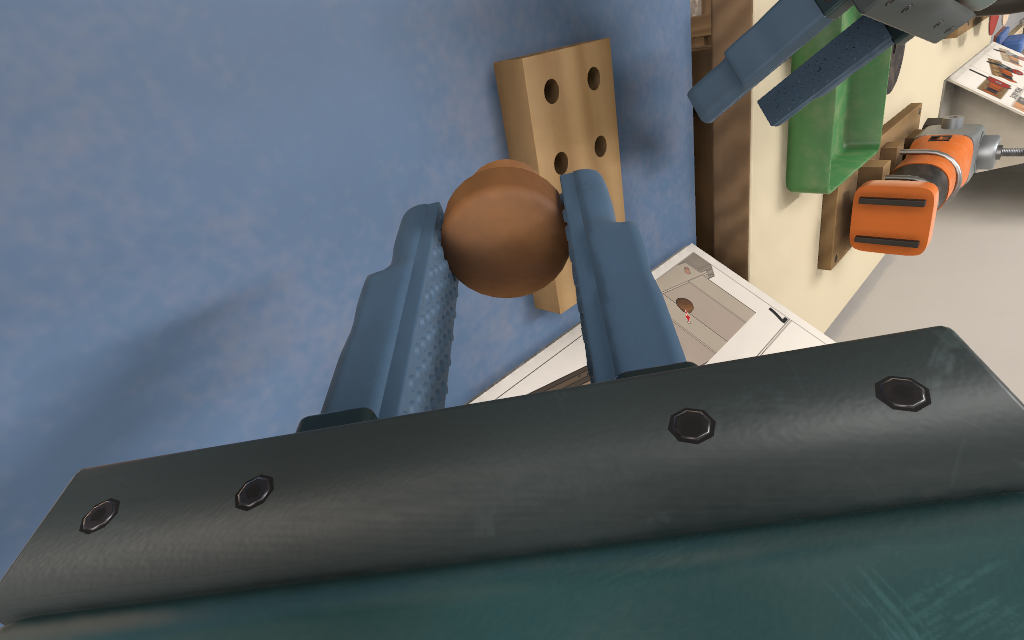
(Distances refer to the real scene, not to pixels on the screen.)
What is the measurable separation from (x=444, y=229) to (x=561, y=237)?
1.10 inches

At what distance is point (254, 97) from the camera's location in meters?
0.202

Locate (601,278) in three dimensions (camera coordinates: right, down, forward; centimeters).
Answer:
(1.6, -0.8, 10.4)

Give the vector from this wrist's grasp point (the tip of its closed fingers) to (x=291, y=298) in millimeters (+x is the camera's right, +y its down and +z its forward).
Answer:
(-88, 18, 77)

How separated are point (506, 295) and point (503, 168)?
0.032 metres

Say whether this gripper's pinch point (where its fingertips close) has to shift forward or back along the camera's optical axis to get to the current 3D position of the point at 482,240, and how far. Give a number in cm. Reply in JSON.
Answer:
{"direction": "back", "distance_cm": 1.8}

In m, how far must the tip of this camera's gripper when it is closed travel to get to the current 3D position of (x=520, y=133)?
0.151

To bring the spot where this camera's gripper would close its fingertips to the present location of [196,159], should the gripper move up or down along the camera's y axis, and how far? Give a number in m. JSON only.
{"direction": "up", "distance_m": 0.028}

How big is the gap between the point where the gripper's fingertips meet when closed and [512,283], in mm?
20

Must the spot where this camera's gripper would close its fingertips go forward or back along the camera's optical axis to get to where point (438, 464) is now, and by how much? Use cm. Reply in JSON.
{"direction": "back", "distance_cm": 8.7}

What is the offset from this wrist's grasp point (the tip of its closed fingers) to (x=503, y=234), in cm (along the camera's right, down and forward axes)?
(-0.1, 0.7, -1.9)

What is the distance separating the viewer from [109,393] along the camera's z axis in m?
0.188

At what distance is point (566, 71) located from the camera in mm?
288

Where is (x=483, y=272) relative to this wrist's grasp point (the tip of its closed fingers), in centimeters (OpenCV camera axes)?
(-0.6, 1.5, -1.3)

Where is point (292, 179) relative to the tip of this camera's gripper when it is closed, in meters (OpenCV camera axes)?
(-0.084, -0.028, 0.068)

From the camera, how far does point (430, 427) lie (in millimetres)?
68

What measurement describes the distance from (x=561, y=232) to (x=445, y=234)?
0.090 ft

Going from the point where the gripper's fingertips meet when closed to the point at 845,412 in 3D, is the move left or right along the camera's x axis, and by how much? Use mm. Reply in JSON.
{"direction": "right", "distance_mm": 35}

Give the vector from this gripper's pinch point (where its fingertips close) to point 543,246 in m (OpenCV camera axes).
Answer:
(0.009, 0.009, -0.017)

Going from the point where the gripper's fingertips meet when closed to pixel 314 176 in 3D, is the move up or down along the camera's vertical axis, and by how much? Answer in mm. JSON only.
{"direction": "up", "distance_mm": 31}
